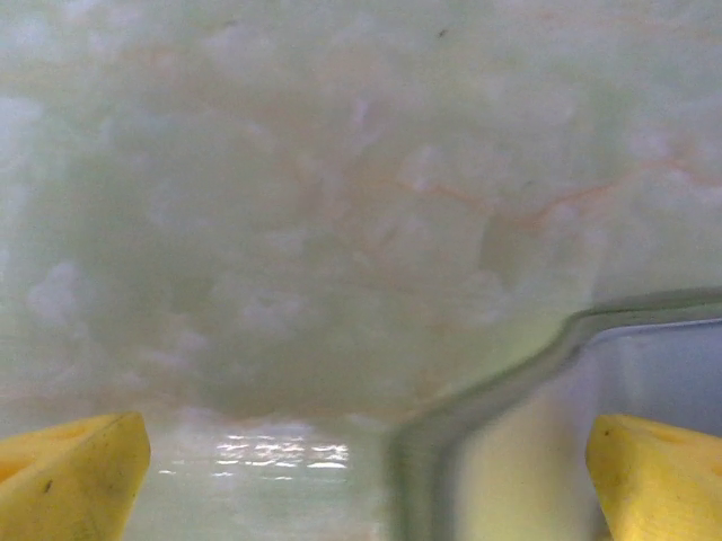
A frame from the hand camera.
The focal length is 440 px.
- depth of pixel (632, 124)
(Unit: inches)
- About 5 inches
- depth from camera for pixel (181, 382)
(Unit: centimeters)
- About 11 centimeters
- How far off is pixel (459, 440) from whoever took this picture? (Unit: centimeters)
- About 12 centimeters
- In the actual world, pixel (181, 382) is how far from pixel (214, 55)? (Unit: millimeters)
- About 80 millimeters
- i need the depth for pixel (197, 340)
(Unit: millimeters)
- About 109 millimeters
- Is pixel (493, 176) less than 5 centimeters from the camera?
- No
